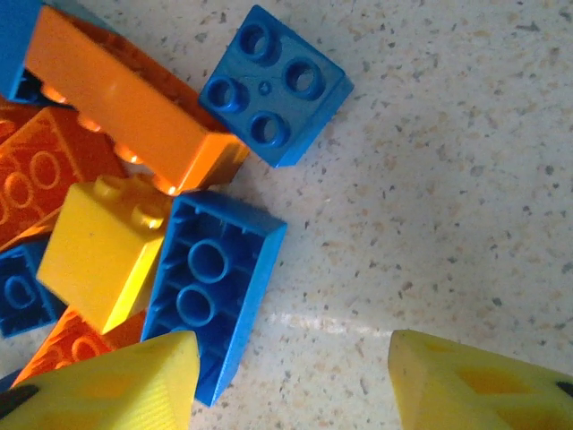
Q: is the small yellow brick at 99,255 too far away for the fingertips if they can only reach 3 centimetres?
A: Yes
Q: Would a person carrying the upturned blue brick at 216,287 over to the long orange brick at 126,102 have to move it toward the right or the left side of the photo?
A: Left
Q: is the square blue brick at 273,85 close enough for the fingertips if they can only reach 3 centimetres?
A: No
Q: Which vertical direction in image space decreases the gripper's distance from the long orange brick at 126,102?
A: Up
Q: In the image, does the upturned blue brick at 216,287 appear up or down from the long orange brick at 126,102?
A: Down
